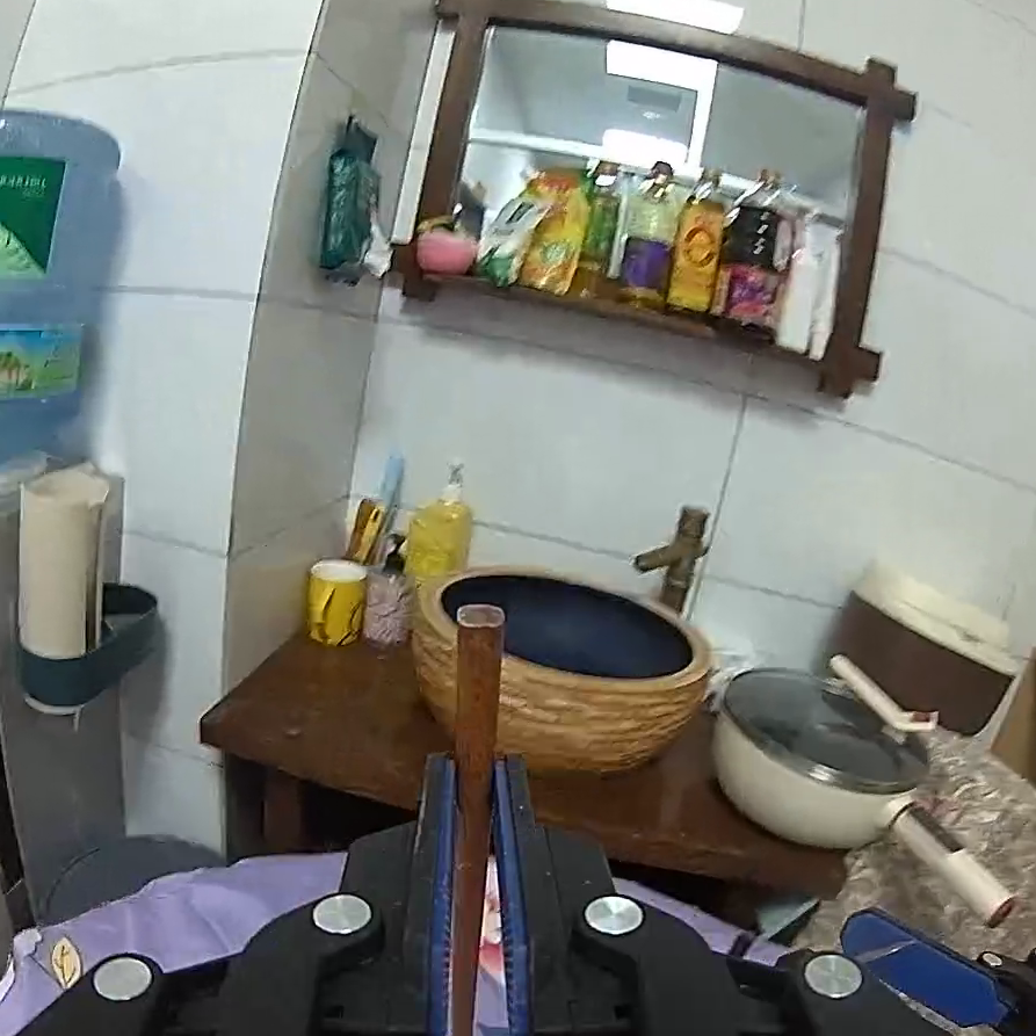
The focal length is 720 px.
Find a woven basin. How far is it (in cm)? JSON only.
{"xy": [564, 639], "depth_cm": 103.8}
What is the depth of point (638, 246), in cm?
89.3
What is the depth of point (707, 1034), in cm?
5.7
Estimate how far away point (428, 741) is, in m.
0.852
